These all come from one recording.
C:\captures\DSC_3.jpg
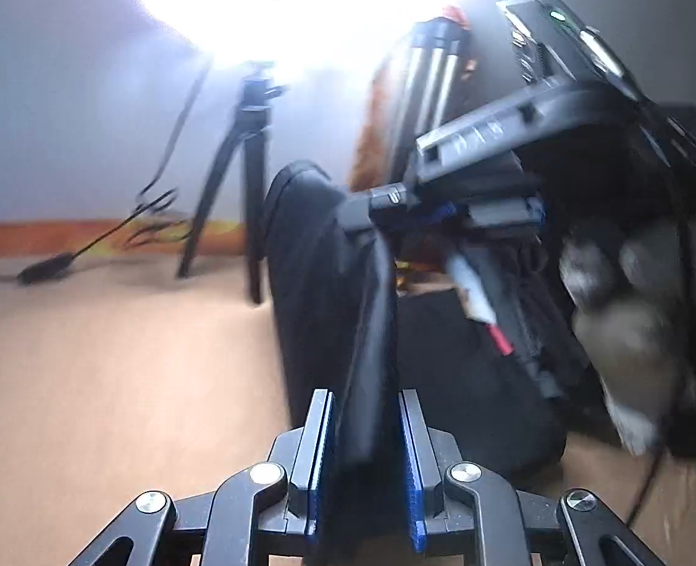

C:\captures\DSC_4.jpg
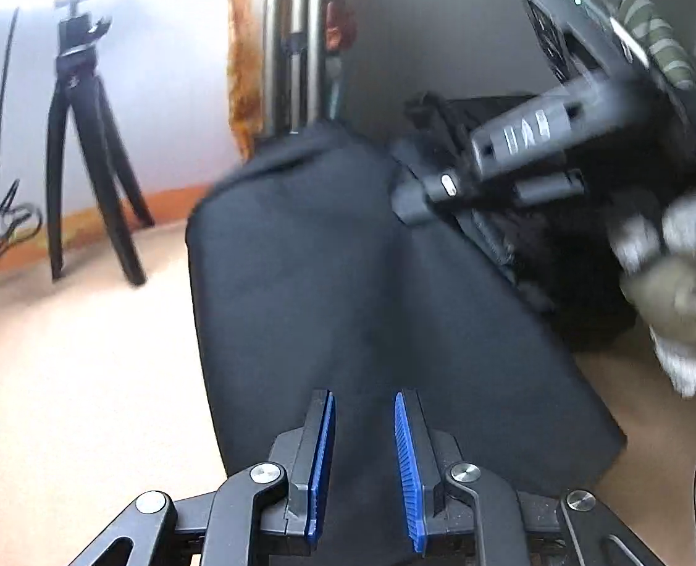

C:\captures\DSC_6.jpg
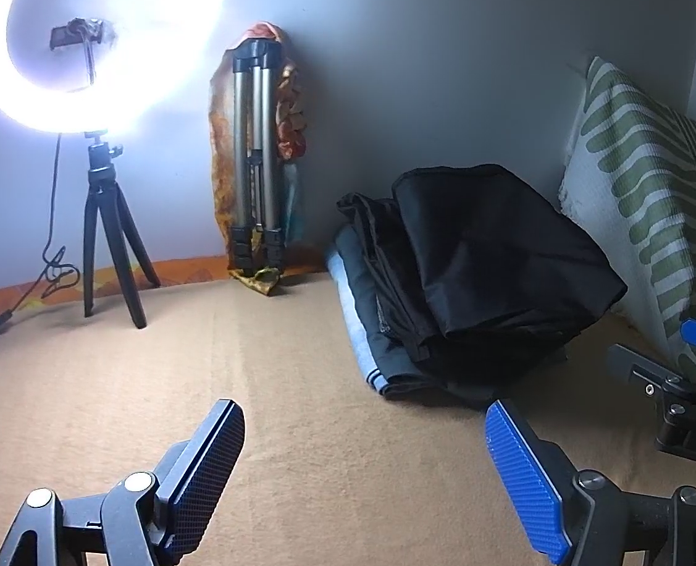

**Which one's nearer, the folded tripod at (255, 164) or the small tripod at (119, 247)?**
small tripod

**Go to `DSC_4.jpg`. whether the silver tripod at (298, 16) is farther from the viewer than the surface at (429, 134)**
no

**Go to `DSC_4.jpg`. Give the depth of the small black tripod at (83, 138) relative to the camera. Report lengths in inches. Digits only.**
8

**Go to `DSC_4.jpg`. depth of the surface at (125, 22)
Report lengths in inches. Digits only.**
9

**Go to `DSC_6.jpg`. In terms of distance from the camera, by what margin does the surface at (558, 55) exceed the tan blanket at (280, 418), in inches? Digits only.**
8

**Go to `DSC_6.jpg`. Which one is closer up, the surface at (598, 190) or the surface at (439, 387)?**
surface at (439, 387)

